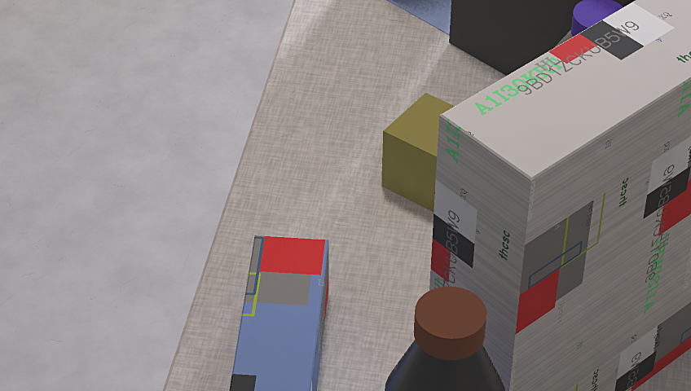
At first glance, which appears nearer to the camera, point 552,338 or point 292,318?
point 552,338

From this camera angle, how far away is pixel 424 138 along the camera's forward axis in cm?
102.5

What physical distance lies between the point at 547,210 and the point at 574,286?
0.226ft

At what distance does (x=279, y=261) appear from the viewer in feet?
3.144

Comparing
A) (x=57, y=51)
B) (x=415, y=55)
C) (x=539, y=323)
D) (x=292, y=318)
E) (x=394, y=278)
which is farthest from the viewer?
(x=57, y=51)

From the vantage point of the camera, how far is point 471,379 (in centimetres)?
76.0

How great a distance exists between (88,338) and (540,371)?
1301 mm

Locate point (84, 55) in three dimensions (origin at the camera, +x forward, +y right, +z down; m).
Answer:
(2.479, -0.358, -0.192)

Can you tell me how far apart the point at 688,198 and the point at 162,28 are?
172.9 centimetres

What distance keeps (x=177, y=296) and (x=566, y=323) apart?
1.333m

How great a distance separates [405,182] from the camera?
1.044 metres

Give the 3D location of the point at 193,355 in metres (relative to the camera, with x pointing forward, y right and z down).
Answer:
(0.961, -0.081, 0.085)

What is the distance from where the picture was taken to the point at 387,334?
973 millimetres

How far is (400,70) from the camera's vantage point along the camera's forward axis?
113.9 cm

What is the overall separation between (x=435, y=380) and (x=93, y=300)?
1.421m

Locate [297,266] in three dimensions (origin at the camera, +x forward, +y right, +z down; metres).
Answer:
(0.955, -0.025, 0.038)

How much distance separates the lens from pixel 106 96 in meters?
2.416

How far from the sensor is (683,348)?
3.147ft

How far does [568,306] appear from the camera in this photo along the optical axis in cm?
84.0

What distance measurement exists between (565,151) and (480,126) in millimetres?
39

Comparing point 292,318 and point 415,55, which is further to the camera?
point 415,55

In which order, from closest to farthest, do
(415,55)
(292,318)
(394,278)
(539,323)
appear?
1. (539,323)
2. (292,318)
3. (394,278)
4. (415,55)

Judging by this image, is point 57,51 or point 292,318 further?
point 57,51
